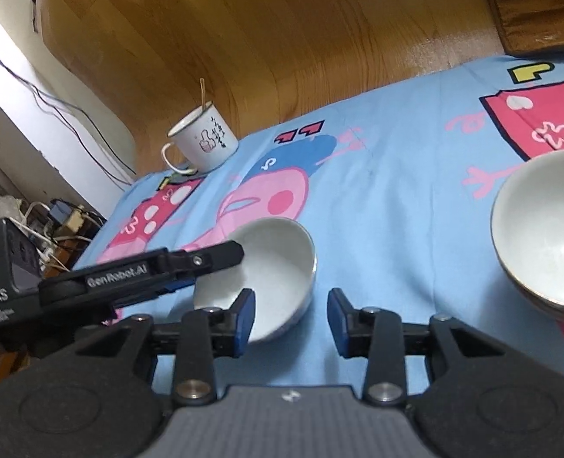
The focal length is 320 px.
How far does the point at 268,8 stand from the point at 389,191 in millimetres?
345

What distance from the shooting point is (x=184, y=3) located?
41.0cm

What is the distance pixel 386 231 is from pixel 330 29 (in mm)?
338

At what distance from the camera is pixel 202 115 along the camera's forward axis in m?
0.45

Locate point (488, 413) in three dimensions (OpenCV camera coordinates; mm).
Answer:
(37, 34, 43)

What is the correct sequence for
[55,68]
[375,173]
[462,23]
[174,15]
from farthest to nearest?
[55,68] → [174,15] → [462,23] → [375,173]

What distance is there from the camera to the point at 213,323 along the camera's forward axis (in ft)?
0.31

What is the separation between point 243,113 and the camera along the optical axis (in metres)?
0.53

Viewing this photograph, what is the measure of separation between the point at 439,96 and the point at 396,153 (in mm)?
100

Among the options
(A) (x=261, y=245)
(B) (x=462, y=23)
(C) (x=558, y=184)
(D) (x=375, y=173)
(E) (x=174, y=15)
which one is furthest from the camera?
(E) (x=174, y=15)

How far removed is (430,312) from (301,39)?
0.42m

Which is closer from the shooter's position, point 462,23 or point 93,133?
point 462,23

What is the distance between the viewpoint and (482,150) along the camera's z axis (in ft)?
0.67

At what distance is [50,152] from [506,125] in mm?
874

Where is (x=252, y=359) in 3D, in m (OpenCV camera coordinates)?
(-0.020, 0.085, 0.200)

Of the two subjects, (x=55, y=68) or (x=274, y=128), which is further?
(x=55, y=68)

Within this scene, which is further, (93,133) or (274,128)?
(93,133)

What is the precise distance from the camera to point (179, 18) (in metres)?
0.43

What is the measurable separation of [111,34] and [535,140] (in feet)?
2.19

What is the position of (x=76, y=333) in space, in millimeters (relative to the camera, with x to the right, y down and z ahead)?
(-123, 64, 159)

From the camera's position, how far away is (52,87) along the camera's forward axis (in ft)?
2.05

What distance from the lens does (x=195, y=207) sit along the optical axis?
404mm

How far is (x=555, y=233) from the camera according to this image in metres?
0.11
